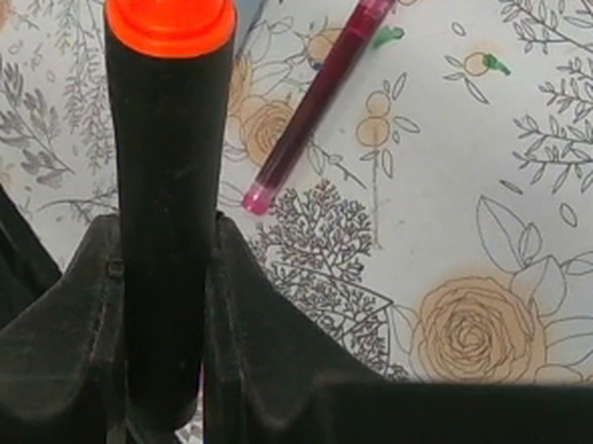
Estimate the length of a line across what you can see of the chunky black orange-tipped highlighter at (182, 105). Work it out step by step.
Actual size: about 1.4 cm
Opposite edges: (111, 105), (226, 105)
Apparent size = 226 - 111 = 115 px
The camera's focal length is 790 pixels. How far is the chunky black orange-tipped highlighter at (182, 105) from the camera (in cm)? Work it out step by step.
Depth = focal length * actual size / apparent size = 790 * 1.4 / 115 = 9.6 cm
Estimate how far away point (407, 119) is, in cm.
27.2
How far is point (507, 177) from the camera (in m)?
0.24
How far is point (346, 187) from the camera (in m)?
0.28
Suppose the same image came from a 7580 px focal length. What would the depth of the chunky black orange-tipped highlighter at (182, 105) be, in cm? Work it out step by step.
Depth = focal length * actual size / apparent size = 7580 * 1.4 / 115 = 92.3 cm
